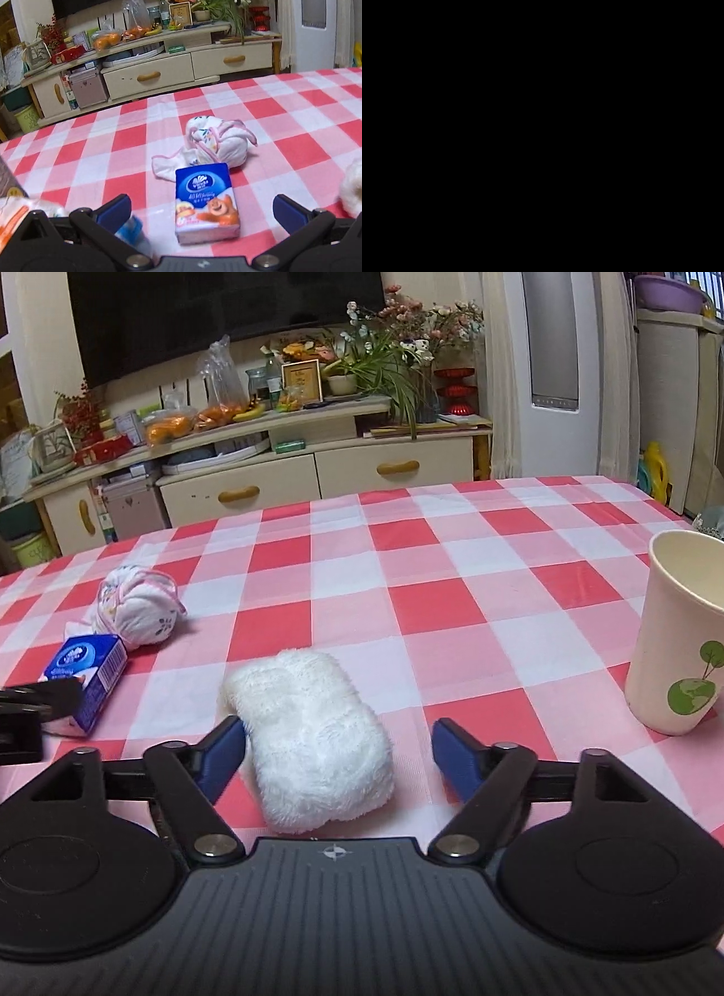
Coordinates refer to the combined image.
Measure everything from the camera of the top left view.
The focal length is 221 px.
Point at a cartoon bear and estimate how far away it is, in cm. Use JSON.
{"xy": [224, 212], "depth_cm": 15.5}
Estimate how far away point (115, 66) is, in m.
1.102
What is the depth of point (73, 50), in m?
0.974
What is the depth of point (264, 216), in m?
0.176
